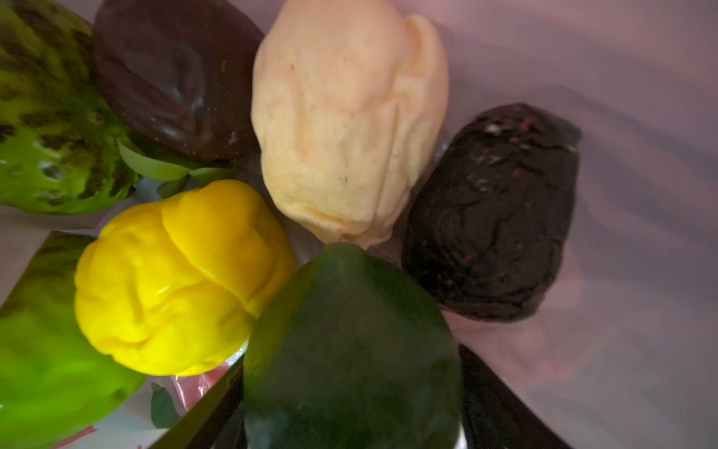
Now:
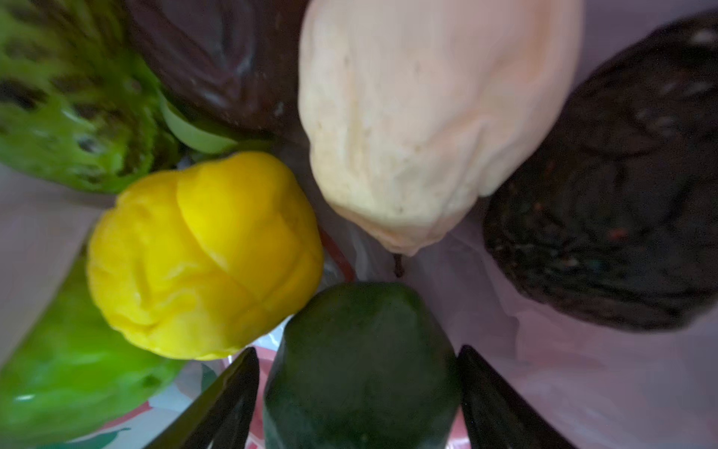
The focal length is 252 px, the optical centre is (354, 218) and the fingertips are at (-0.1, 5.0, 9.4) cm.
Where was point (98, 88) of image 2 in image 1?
[65, 121]
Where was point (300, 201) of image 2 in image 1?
[270, 220]
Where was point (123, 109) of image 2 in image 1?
[88, 139]
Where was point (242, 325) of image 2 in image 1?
[229, 327]
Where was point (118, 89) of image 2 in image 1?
[83, 121]
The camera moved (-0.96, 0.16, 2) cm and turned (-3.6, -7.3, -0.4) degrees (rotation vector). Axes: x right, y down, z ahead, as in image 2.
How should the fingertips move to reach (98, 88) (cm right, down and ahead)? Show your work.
Same point in image 1: (65, 121)
Lens distortion: small
Corrected for the turn = (65, 121) rotated by (3.6, 7.3, 0.4) degrees = (125, 114)
Disparity in x = 125 - 98 = 27 px
Pixels from centre = 125 - 354 = -229 px
Depth = (focal length * move right - pixels from centre * move ahead) / disparity = (252 * (-0.96) - (-229) * 2) / 27 = (-241.92 - (-458)) / 27 = 216.08 / 27 = 8.0 cm
Right of the camera ≈ -8.2 cm
Down from the camera ≈ -3.9 cm
Offset = (right, down, depth) - fingertips = (-8.2, -3.9, 8.0) - (-0.1, 5.0, 9.4) = (-8.1, -8.9, -1.4) cm
Between the fingers? no
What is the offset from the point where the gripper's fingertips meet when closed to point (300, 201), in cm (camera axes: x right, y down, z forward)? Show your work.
Same point in image 1: (270, 220)
Lens distortion: small
Corrected for the turn = (270, 220) rotated by (3.6, 7.3, 0.4) degrees = (304, 204)
Disparity in x = 304 - 300 = 4 px, too small to triangulate
Depth ≈ 9.5 cm
Right of the camera = (x - centre x) * depth / focal length = (300 - 354) * 9.5 / 252 = -2.0 cm
Down from the camera = (y - centre y) * depth / focal length = (201 - 218) * 9.5 / 252 = -0.6 cm
Offset = (right, down, depth) - fingertips = (-2.0, -0.6, 9.5) - (-0.1, 5.0, 9.4) = (-1.9, -5.6, 0.1) cm
Between the fingers? no
